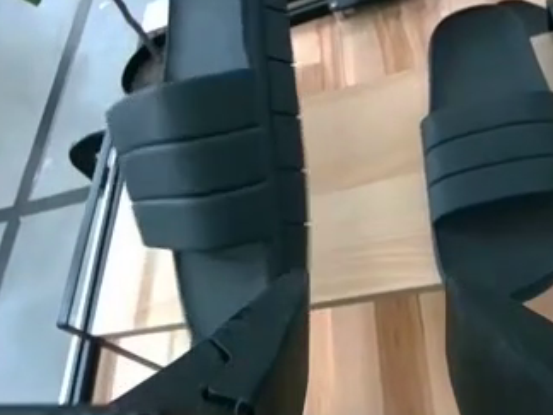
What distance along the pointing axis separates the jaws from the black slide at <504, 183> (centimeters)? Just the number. 22
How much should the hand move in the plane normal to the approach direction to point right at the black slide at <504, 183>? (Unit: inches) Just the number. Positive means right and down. [4, 2]
